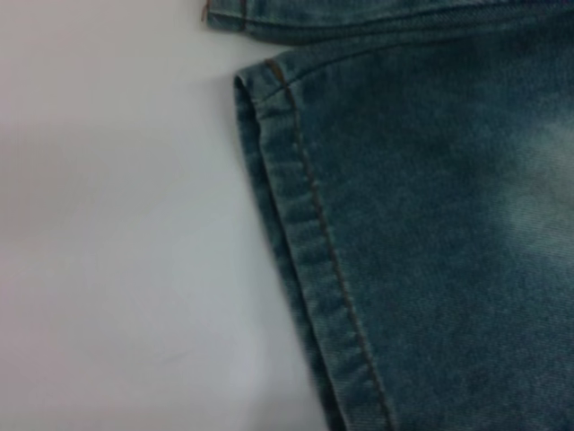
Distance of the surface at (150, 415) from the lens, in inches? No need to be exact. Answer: 9 inches.
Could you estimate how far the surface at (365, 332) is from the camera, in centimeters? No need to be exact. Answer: 22 centimeters.
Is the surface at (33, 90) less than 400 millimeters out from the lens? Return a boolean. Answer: True
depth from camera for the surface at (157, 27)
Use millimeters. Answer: 237 millimeters.
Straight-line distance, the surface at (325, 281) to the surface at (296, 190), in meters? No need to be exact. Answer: 0.04 meters.
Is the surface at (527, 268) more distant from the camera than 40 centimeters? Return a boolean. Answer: False
